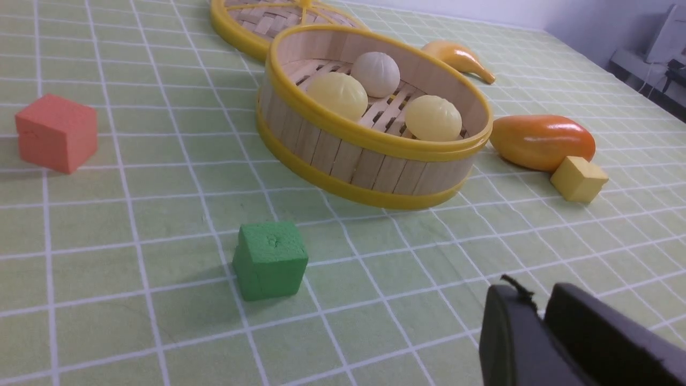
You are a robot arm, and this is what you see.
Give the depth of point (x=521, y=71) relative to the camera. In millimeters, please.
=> Roughly 795 mm.
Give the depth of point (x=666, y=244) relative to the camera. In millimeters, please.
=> Roughly 493 mm.
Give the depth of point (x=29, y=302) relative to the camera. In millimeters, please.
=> Roughly 250 mm.
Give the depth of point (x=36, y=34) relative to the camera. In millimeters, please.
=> Roughly 443 mm.
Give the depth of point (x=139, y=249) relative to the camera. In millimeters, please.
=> Roughly 296 mm.
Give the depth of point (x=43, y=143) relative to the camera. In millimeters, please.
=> Roughly 312 mm.
